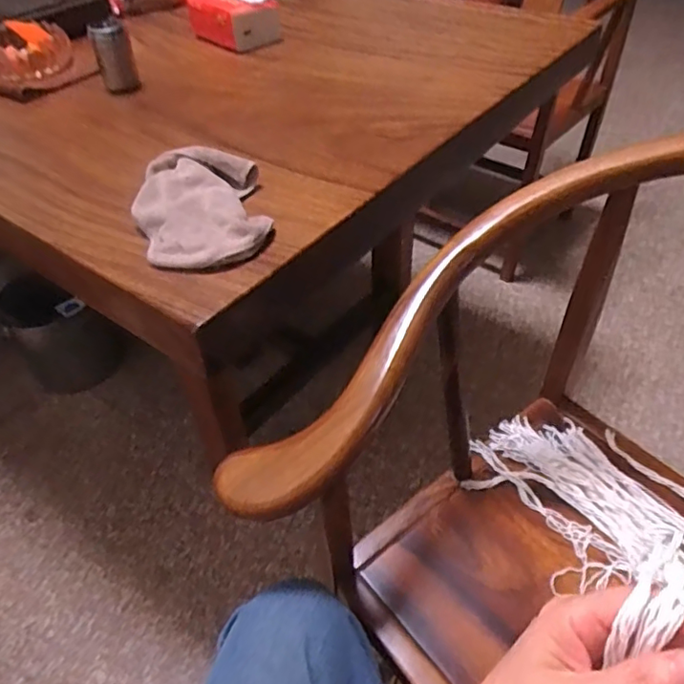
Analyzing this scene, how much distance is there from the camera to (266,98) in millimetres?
802

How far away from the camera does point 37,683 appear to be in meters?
1.053

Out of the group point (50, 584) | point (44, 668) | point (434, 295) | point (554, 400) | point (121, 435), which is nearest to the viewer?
point (434, 295)

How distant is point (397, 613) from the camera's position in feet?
2.099

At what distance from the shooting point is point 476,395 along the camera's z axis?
1453 mm

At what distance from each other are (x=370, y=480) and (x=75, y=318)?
0.950 m

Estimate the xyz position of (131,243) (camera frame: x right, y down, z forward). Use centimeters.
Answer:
(-20.9, -9.8, 57.2)

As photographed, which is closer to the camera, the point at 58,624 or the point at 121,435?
the point at 58,624

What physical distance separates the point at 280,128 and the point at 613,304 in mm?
1262

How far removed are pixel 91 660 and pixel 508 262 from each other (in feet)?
4.778

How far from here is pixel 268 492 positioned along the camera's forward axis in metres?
0.479

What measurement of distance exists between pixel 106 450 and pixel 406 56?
1.157 meters

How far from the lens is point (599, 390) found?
4.641ft

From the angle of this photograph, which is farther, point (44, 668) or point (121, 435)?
point (121, 435)

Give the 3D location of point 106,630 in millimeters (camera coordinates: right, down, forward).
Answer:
(-449, 549, 1101)

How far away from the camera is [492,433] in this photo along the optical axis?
785mm

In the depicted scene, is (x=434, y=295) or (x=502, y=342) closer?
(x=434, y=295)

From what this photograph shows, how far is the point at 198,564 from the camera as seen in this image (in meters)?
1.182

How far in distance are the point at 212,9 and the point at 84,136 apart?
343 millimetres

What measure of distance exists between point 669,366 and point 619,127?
4.346 feet

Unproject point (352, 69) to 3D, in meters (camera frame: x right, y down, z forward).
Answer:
(0.015, -0.405, 0.858)

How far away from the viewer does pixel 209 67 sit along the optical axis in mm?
873

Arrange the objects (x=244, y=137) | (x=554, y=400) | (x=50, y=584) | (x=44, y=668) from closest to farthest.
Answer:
1. (x=244, y=137)
2. (x=554, y=400)
3. (x=44, y=668)
4. (x=50, y=584)
